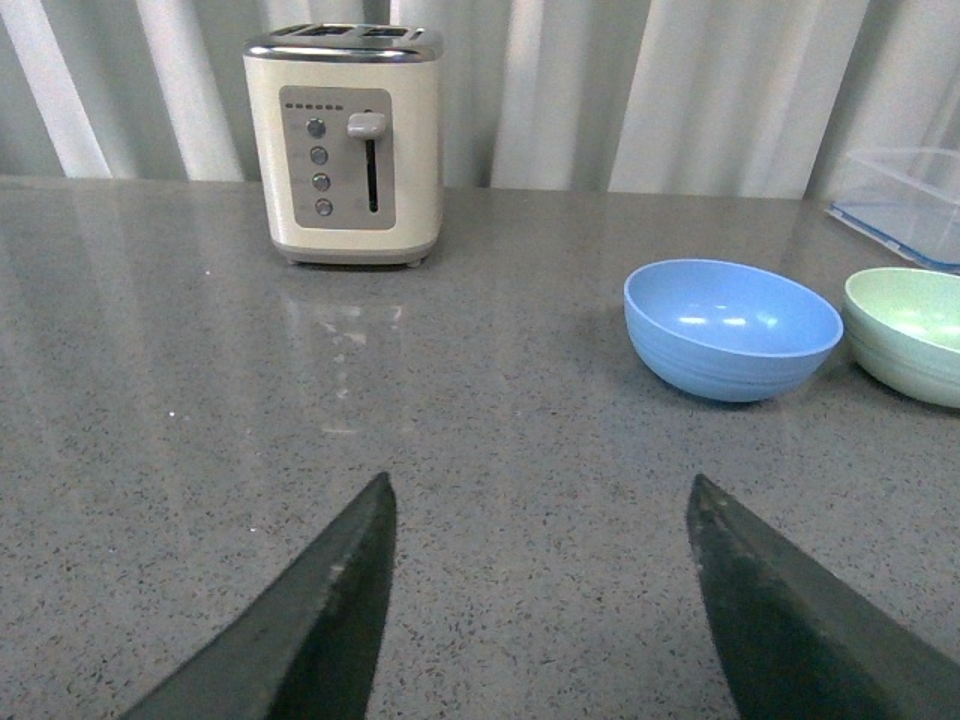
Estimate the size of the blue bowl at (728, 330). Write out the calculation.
Real size: about 12.4 cm
Opposite edges: (629, 330), (842, 330)
Size in pixels = 842 - 629 = 213 px
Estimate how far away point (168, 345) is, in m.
0.418
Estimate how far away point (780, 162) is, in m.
0.752
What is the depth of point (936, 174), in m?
0.738
